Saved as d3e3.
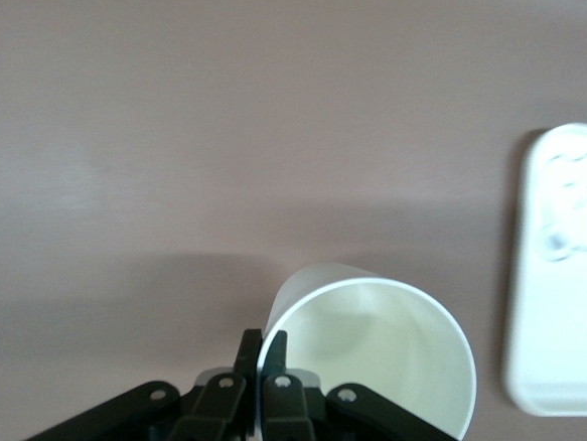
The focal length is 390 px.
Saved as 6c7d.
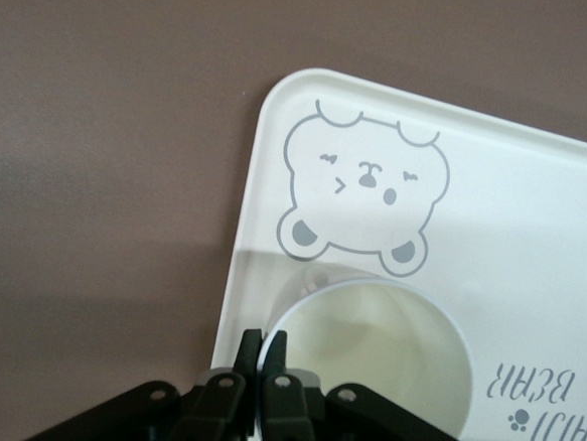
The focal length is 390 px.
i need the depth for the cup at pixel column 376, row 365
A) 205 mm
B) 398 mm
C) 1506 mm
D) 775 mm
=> A) 205 mm
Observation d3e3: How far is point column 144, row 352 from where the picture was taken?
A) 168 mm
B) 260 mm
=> B) 260 mm
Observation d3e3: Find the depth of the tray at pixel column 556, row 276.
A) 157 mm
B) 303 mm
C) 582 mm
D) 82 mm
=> B) 303 mm
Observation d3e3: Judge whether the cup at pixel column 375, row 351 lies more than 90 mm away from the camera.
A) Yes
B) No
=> A) Yes
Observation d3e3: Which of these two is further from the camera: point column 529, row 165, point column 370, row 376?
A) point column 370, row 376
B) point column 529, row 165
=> B) point column 529, row 165
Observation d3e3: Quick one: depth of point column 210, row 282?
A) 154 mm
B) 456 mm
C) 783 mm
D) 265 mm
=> D) 265 mm
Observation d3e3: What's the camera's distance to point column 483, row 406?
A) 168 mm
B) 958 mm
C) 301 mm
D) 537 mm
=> C) 301 mm
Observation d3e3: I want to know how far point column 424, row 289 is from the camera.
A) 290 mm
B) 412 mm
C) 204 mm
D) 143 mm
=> A) 290 mm
